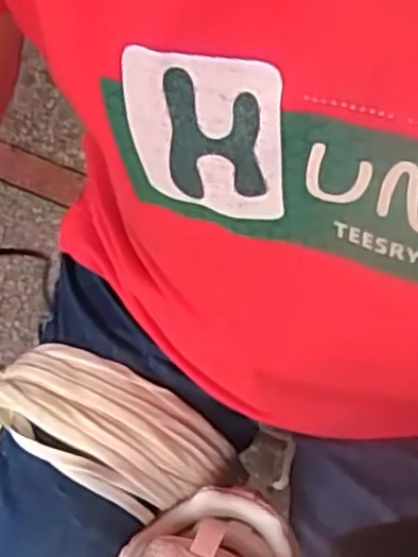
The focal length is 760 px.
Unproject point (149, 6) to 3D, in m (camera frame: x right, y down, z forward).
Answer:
(-0.018, -0.080, 0.250)

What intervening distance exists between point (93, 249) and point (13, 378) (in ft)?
0.331

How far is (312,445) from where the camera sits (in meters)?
0.486

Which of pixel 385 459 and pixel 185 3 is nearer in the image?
pixel 185 3

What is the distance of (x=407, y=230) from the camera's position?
26.6cm

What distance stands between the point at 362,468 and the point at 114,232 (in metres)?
0.207

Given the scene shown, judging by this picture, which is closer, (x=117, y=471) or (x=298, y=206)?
(x=298, y=206)

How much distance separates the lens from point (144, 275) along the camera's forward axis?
42.5 centimetres

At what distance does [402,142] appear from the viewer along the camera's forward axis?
0.796ft

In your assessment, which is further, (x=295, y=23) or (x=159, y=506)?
(x=159, y=506)

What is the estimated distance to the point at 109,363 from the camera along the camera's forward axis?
1.591 feet

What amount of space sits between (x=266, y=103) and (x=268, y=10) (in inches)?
1.14

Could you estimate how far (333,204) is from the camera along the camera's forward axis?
0.901 feet

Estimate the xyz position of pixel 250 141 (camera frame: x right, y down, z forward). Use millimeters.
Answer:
(14, -44, 267)

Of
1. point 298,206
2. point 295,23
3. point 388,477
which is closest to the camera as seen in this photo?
point 295,23

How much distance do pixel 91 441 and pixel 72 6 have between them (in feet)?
0.899

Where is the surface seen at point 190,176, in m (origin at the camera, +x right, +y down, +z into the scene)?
(-0.007, -0.036, 0.290)

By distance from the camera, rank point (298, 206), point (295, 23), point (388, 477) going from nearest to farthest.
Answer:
point (295, 23) < point (298, 206) < point (388, 477)

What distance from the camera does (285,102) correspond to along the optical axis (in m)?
0.252

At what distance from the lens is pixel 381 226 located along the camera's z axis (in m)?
0.271

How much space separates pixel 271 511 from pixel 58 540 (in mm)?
133

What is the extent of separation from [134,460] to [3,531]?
0.302 ft

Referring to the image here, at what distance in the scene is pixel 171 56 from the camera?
10.14 inches
